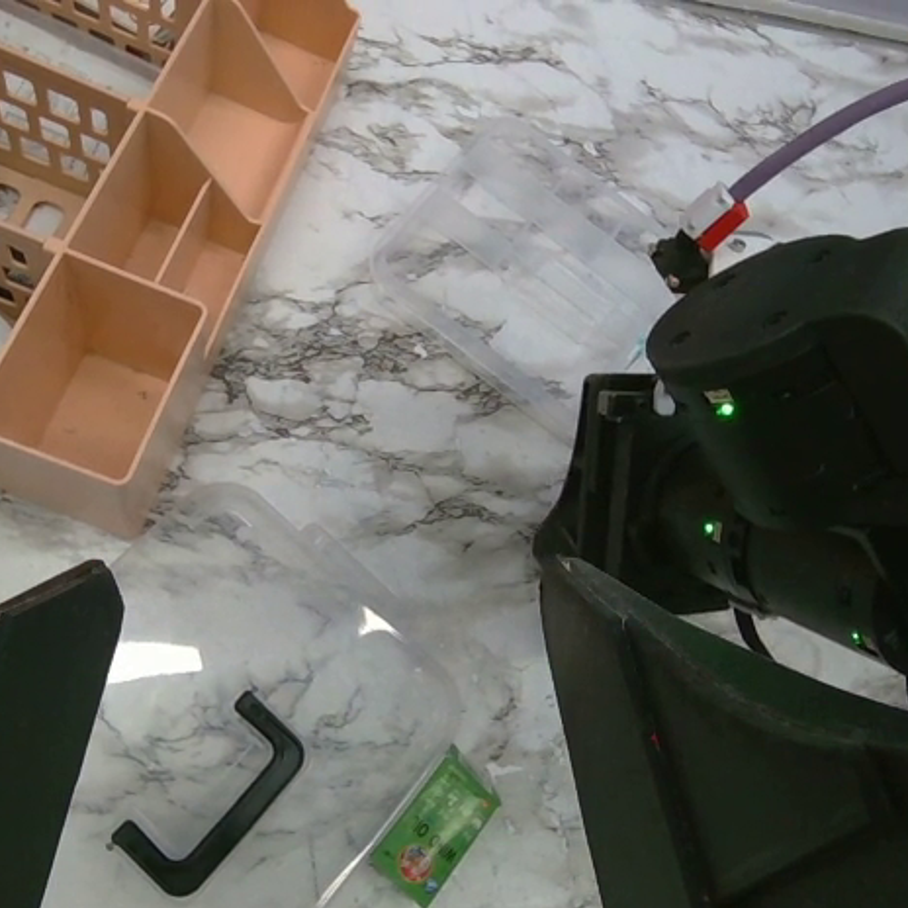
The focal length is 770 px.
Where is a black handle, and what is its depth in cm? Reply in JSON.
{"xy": [182, 879], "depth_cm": 30.4}
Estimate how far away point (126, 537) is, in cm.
35.5
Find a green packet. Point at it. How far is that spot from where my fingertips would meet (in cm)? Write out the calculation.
Where the fingertips would meet: pixel (328, 575), depth ≈ 14.9 cm
Green packet: pixel (451, 811), depth ≈ 33.7 cm
Ahead = object depth − fingertip depth = 33.7 − 14.9 = 18.8 cm
Right of the fingertips ≈ 4.5 cm
Down from the fingertips ≈ 12.7 cm
Distance = √(ahead² + right² + down²) = √(18.8² + 4.5² + 12.7²) = 23.1 cm
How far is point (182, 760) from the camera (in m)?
0.339
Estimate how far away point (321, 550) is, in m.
0.382
